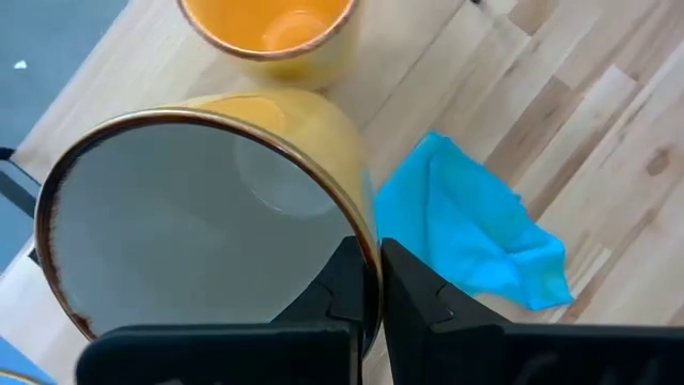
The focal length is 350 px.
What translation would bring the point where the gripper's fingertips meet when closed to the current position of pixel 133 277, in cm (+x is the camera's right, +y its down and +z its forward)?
(-8.8, 1.1, 1.7)

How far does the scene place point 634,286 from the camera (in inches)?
15.74

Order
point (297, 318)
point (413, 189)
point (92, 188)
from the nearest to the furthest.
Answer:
point (297, 318) < point (92, 188) < point (413, 189)

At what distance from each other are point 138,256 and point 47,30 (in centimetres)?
161.4

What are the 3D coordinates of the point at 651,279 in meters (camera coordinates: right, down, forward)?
(0.357, 0.098, 0.399)

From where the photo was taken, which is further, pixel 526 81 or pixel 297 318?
pixel 526 81

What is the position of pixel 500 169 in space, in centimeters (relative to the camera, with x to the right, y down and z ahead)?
(18.3, -3.0, 40.3)

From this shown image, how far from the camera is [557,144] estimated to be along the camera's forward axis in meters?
0.40

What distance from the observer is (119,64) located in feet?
1.38

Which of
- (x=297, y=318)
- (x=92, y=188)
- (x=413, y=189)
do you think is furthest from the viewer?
(x=413, y=189)

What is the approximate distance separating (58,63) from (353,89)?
4.517 ft

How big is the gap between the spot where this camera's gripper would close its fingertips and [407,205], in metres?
0.29

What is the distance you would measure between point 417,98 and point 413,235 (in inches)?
6.35

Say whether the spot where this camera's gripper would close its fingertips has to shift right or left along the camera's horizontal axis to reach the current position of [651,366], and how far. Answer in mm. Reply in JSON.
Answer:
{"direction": "right", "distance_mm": 23}

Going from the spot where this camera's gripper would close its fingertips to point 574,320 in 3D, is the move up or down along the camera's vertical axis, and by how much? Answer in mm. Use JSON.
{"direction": "down", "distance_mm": 127}

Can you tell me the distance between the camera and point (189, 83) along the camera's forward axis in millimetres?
416

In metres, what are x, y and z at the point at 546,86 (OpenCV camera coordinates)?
(0.236, -0.128, 0.401)

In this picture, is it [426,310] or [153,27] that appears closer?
[426,310]

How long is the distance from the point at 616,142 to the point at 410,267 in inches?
17.41

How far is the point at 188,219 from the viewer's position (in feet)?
0.46

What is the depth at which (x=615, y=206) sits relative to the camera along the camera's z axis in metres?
0.40

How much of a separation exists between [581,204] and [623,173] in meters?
0.06

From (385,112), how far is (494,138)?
13.1 cm

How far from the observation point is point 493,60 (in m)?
0.40

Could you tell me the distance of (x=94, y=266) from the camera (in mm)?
119

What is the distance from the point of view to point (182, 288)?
0.439 ft

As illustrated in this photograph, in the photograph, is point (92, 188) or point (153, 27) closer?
point (92, 188)
